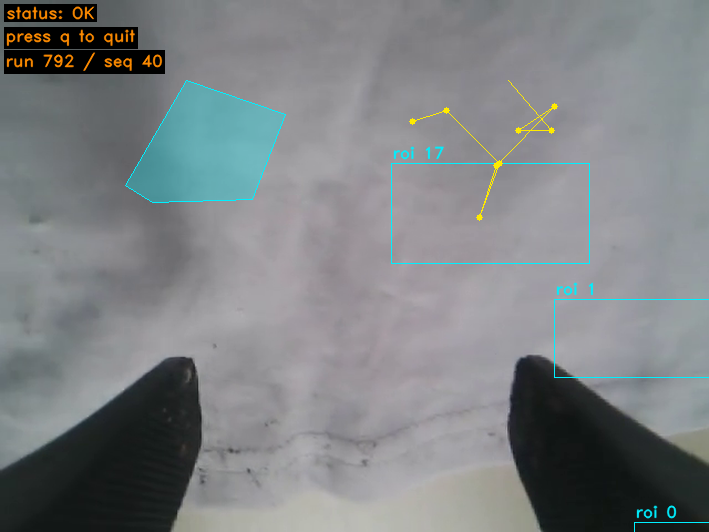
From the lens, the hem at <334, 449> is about 16.5 centimetres away.
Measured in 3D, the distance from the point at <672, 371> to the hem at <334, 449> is 11.0 centimetres.
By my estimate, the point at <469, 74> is 13.8 centimetres from the camera.
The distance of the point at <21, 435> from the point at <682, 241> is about 19.3 centimetres.
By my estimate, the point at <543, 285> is 15.9 centimetres from the camera.
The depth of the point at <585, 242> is 15.7 centimetres.
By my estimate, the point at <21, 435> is 14.7 centimetres from the camera.
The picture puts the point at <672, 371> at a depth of 17.5 centimetres.
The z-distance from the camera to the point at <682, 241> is 16.1 centimetres.
